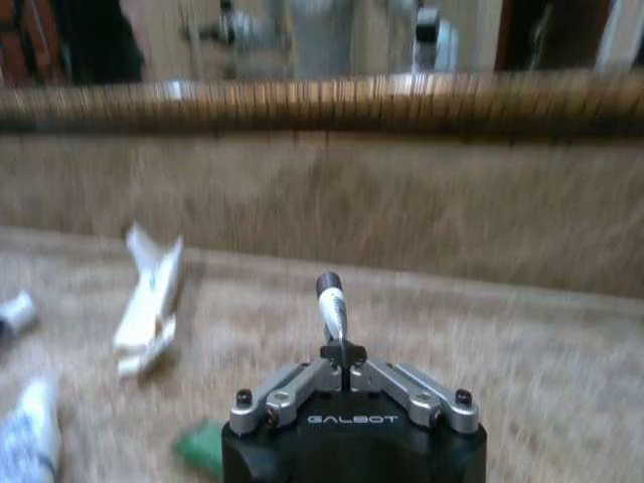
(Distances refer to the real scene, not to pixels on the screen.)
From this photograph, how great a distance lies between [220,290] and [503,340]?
0.33 metres

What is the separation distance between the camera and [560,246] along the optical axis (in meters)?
0.35

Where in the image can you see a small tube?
[331, 305]

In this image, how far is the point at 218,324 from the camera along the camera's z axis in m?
0.37

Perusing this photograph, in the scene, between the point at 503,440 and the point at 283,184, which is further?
the point at 283,184

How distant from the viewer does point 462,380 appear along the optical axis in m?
0.29

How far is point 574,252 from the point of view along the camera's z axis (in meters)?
0.35

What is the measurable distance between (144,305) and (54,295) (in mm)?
165

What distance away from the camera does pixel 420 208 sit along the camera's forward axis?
1.240ft

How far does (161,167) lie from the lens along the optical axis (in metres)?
0.46

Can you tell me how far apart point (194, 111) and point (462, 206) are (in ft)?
1.08

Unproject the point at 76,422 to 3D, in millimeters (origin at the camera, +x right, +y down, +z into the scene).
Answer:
(-215, 113, 282)

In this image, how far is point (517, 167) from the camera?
33.7 centimetres

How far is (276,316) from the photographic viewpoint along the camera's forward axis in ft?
1.22

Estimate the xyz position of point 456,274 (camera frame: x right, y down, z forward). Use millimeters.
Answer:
(158, 23, 391)

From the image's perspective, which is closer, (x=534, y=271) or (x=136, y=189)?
(x=534, y=271)

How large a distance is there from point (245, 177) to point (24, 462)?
28.9cm

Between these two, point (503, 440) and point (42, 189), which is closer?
point (503, 440)
